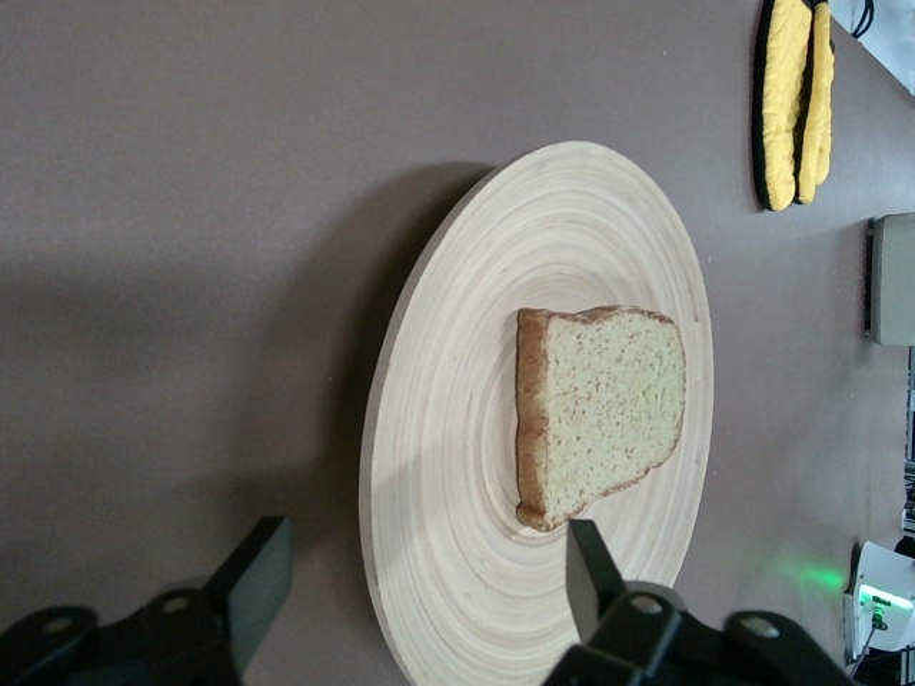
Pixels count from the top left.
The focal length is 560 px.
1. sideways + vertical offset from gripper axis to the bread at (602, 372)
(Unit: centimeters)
right: 9.0 / up: 3.5
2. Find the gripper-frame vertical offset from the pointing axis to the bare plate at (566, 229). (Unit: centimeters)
up: 11.5
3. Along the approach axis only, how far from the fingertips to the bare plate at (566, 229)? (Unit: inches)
5.7
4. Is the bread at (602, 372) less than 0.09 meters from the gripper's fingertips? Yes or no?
no
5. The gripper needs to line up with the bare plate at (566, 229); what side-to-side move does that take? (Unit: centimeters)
right: 6.7
